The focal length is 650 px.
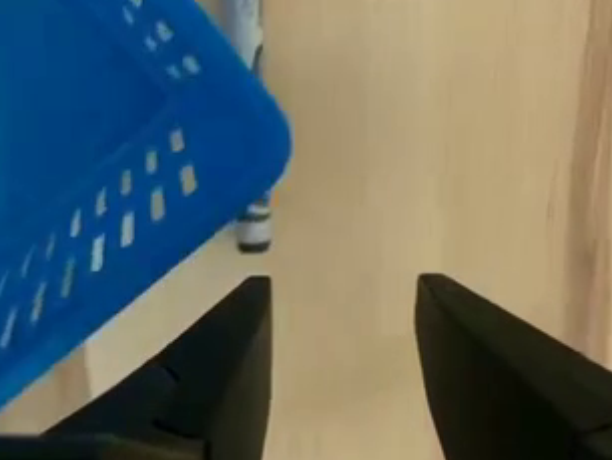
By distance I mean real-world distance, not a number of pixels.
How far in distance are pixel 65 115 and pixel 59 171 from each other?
1.3cm

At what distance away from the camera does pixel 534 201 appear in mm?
171

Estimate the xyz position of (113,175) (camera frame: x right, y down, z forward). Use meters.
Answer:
(-0.043, -0.012, 0.144)

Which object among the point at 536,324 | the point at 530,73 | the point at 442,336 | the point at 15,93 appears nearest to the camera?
the point at 442,336

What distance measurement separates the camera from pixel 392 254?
0.167 metres

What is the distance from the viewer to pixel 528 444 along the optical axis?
0.071 meters

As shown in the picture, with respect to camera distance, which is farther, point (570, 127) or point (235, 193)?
point (570, 127)

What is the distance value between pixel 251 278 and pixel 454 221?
0.079 metres

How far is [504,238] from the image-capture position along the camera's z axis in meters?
0.172

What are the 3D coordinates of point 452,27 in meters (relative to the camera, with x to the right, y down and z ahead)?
(0.035, -0.049, 0.154)

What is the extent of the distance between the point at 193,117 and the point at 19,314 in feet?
0.170

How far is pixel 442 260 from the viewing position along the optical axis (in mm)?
170

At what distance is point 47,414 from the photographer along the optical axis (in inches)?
6.41

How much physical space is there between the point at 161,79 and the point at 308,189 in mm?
43

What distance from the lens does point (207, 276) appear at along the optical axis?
16.0 cm

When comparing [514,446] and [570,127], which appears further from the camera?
[570,127]

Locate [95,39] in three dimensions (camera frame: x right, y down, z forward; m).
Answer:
(-0.046, -0.042, 0.139)

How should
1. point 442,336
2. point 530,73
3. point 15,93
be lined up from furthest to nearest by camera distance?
1. point 530,73
2. point 15,93
3. point 442,336

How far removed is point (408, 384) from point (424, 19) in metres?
0.095

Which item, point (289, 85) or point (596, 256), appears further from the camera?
point (596, 256)

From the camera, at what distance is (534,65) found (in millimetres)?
160

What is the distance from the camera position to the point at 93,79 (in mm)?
141
